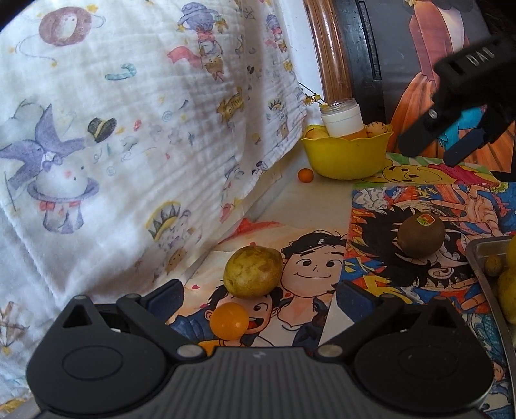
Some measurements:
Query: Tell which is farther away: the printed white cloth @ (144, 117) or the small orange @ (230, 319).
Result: My answer is the small orange.
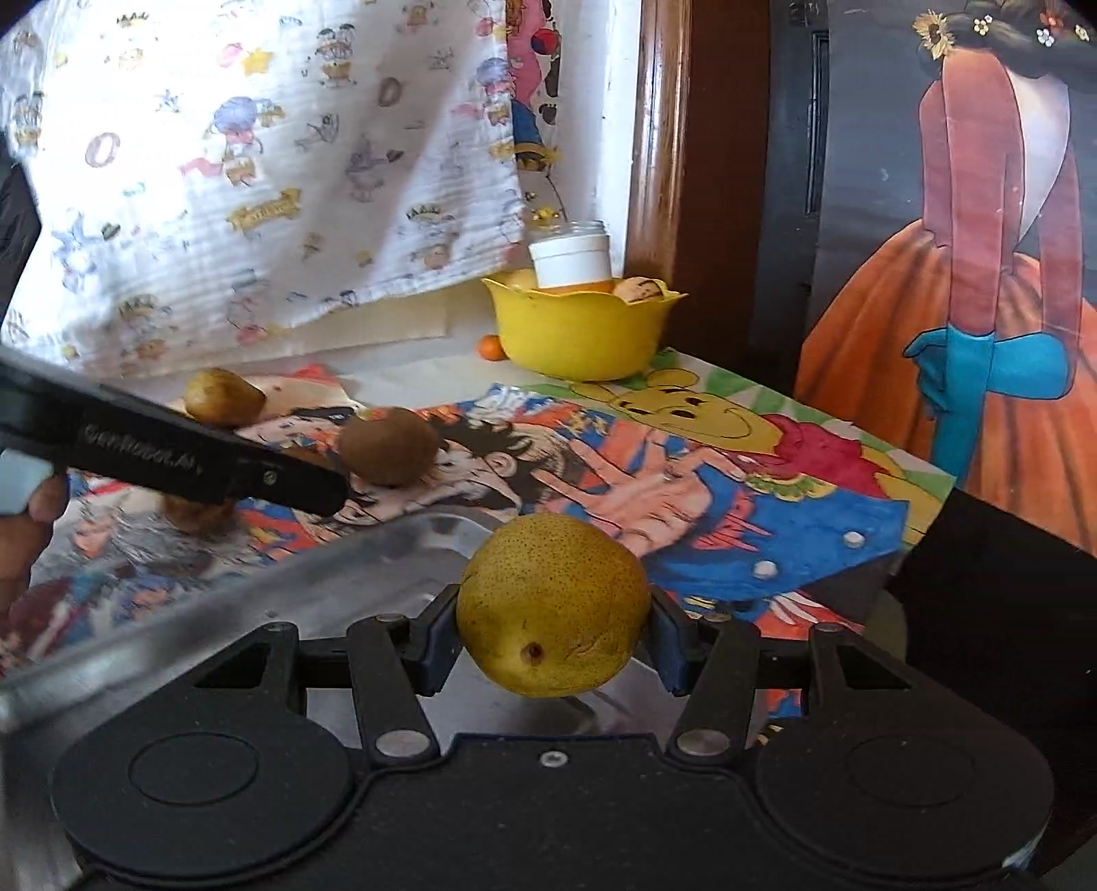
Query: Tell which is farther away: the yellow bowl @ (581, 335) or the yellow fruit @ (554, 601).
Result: My answer is the yellow bowl.
